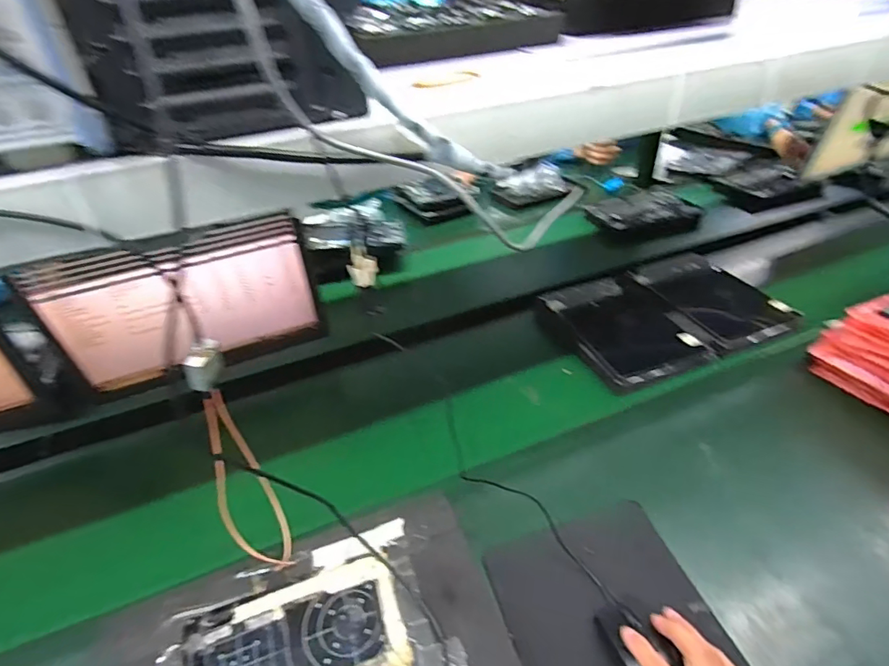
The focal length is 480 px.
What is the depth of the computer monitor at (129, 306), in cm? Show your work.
Edges: (47, 330), (309, 272)
Real size ~ 38.8 cm
Size in the image = sqrt((309 - 47)**2 + (330 - 272)**2) = 268 px
Distance from the camera = focal length * real size / size in the image = 480 * 38.8 / 268 = 69.5 cm
